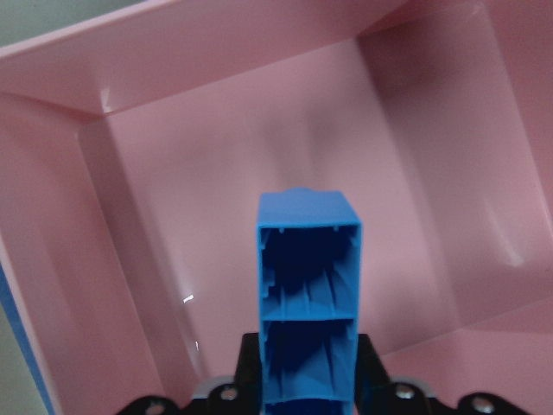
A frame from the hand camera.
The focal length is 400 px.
### how far is the spot at (x=516, y=354) from the spot at (x=179, y=364) in real life
I need it in centimetres.
Best guess: 22.0 cm.

### Using depth, how far is the spot at (x=537, y=375) from the spot at (x=261, y=310), in centimetres?
approx 18.0 cm

### Let me know the depth of the spot at (x=261, y=310). I need it in centimetres.
It's roughly 13.4 cm from the lens.

### the depth at the spot at (x=179, y=364), in centimetres?
Roughly 28.3 cm from the viewpoint.

### Tell me the distance from the viewpoint to the spot at (x=285, y=384). I need it in centimetres.
Somewhere near 14.2 cm.

### Depth to the spot at (x=516, y=354), please. I need it in centimetres.
It's about 24.2 cm away.

